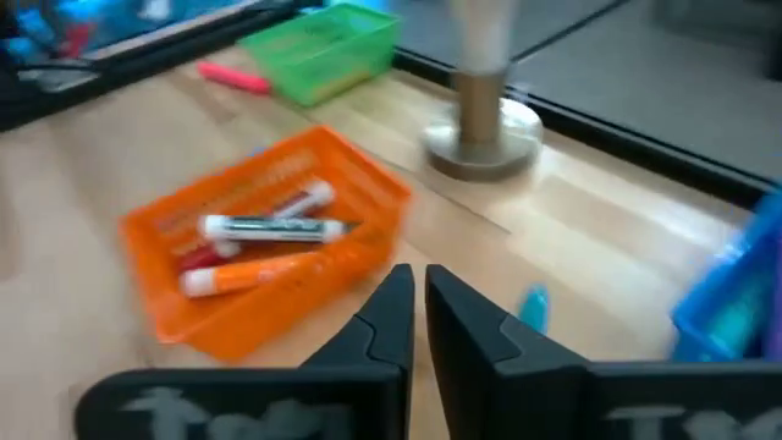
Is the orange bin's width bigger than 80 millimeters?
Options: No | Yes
Yes
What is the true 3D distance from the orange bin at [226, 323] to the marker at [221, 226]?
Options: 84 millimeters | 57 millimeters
84 millimeters
